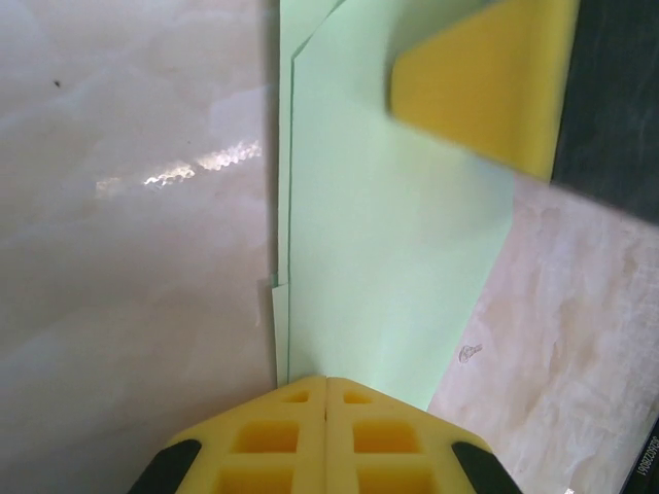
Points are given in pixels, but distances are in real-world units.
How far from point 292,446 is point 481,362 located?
0.301 ft

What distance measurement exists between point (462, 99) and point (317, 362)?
2.51 inches

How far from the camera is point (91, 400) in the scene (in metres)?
0.065

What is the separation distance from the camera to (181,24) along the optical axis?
0.066 metres

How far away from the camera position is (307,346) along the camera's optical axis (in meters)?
0.091

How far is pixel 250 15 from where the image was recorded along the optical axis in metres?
0.073

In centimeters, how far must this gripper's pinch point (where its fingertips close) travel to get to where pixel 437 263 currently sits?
5.0

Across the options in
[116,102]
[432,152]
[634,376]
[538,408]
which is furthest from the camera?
[634,376]

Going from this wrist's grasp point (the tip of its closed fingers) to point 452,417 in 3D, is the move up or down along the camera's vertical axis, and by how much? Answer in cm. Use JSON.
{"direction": "down", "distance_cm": 2.1}

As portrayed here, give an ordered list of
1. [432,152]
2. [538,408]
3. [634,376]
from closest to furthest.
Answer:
[432,152]
[538,408]
[634,376]

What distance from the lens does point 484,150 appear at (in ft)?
0.249

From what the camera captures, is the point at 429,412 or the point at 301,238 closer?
the point at 301,238

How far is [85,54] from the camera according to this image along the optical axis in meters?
0.059

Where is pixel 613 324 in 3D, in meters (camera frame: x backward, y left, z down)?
(-0.232, -0.168, 0.043)

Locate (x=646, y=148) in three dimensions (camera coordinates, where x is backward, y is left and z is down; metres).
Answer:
(-0.061, -0.049, -0.015)

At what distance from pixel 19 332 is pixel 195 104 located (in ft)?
0.146

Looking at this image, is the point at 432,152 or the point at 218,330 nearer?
the point at 218,330

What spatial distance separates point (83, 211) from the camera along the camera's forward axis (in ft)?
0.200

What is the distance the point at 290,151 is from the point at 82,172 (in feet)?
0.123

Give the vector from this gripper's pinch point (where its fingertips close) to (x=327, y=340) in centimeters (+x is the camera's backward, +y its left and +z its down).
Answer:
(-0.1, 0.0, -1.3)

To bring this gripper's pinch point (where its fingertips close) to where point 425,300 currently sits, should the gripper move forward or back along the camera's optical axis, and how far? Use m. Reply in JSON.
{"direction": "forward", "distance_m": 0.022}

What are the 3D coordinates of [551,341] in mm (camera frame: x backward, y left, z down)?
(-178, -101, 40)

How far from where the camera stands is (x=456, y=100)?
0.078 m

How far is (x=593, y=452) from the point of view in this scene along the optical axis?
23.9cm

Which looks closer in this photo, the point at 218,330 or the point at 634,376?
the point at 218,330

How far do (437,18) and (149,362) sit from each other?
0.103 m

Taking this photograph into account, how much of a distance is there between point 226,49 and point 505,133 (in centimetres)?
5.1
